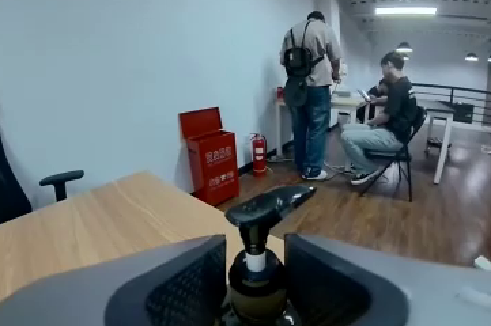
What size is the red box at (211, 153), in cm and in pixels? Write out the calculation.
True size ≈ 68.9 cm
Edges: (203, 108), (221, 202)
Size in the image = √((221 - 203)² + (202 - 108)²) = 96 px
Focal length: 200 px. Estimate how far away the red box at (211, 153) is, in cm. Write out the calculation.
Depth = focal length × true size / size in the image = 200 × 68.9 / 96 = 143.5 cm
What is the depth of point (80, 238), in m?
0.250
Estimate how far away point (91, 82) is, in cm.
81.1
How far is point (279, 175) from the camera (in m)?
1.882
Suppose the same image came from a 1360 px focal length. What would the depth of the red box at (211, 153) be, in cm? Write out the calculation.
Depth = focal length × true size / size in the image = 1360 × 68.9 / 96 = 976.1 cm
